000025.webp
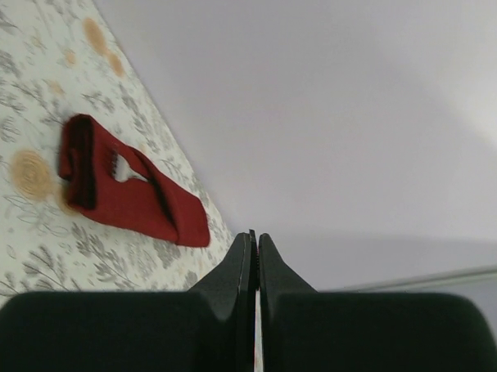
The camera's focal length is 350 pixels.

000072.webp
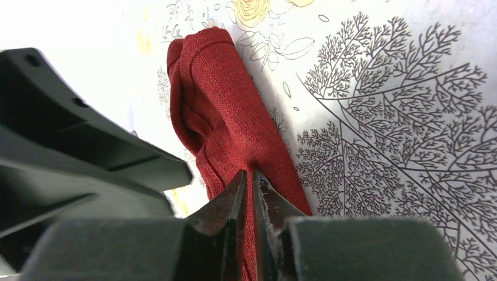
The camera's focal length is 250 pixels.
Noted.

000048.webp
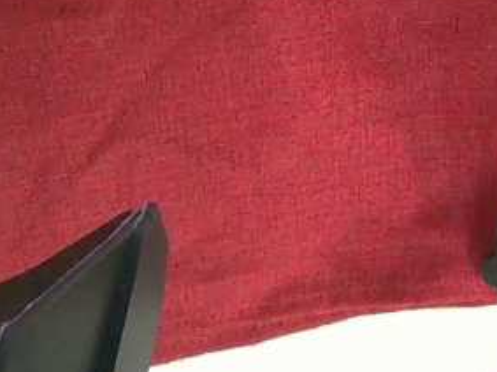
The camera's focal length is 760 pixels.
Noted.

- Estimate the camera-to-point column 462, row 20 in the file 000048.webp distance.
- 25.5 cm.
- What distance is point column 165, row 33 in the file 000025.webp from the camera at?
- 43.7 cm.
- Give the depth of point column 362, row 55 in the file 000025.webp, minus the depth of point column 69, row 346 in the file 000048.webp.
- 35.6 cm.
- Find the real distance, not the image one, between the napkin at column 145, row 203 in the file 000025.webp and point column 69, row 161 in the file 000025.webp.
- 10.2 cm.
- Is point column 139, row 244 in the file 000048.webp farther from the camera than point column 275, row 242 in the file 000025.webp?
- No.
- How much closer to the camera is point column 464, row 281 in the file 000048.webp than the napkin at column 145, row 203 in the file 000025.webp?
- 9.5 cm.
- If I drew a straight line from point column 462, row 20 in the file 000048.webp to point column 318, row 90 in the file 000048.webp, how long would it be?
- 5.6 cm.
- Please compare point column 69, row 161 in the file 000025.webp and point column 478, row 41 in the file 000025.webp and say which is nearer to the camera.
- Point column 69, row 161 in the file 000025.webp.
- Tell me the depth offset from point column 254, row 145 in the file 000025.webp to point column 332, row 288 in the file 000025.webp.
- 46.6 cm.
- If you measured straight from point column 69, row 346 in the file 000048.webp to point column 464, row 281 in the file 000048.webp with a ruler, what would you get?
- 21.9 cm.
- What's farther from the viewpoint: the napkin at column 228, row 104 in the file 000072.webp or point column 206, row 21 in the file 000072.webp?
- Point column 206, row 21 in the file 000072.webp.
